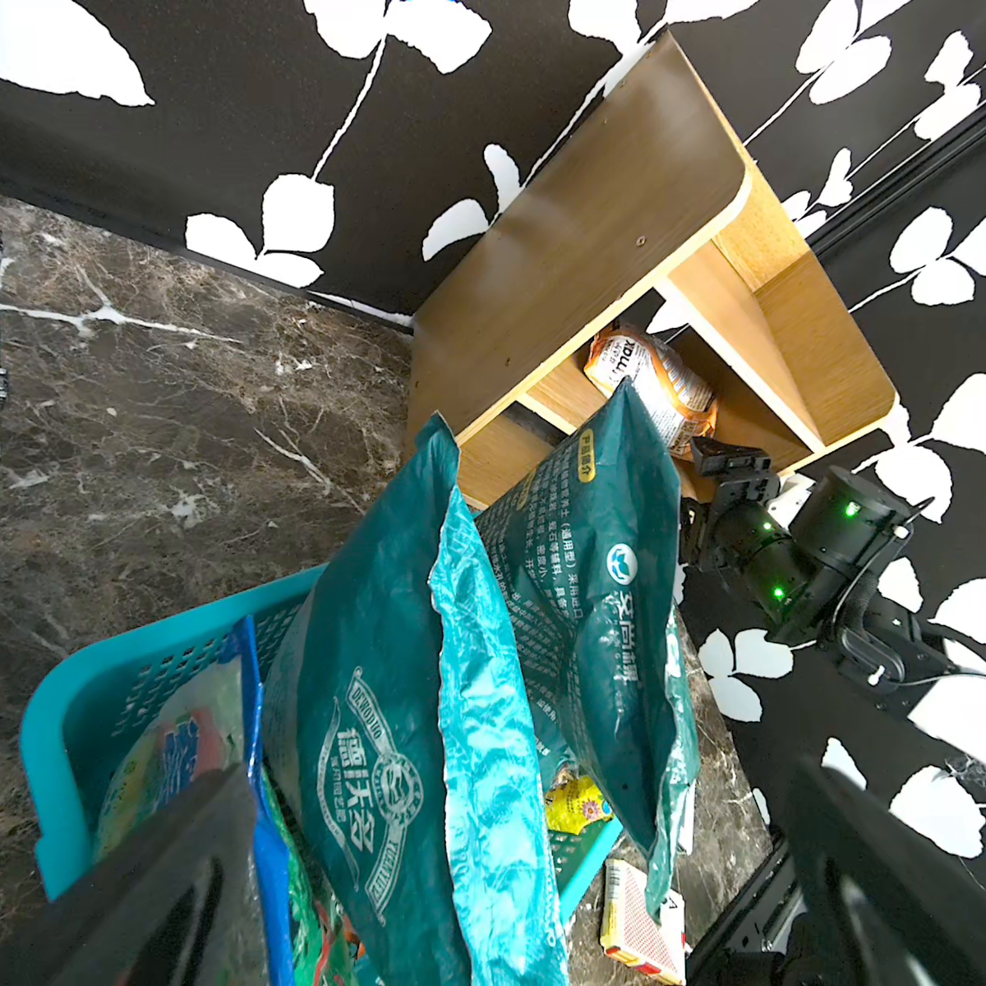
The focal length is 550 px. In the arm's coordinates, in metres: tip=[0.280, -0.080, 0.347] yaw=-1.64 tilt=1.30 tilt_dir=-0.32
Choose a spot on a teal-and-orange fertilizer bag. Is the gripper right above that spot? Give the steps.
Teal-and-orange fertilizer bag: at (582, 528)
Spot straight below the gripper: (76, 938)
Error right in the picture ~ 0.098 m
Error up in the picture ~ 0.139 m
Picture right, in the arm's axes = (cos(yaw), sin(yaw)) = (cos(-1.64), sin(-1.64)) = (-0.069, -0.998)
Picture up, in the arm's axes = (-sin(yaw), cos(yaw)) = (0.998, -0.069)
Move = error right * picture right + error up * picture up = 0.098 * (-0.069, -0.998) + 0.139 * (0.998, -0.069) = (0.132, -0.107) m
Goal = tip + move = (0.280, -0.080) + (0.132, -0.107) = (0.412, -0.187) m
Length of the move = sqrt(0.132**2 + (-0.107)**2) = 0.170 m
Lined up (within 0.02 m)? 0.170 >= 0.02, so no
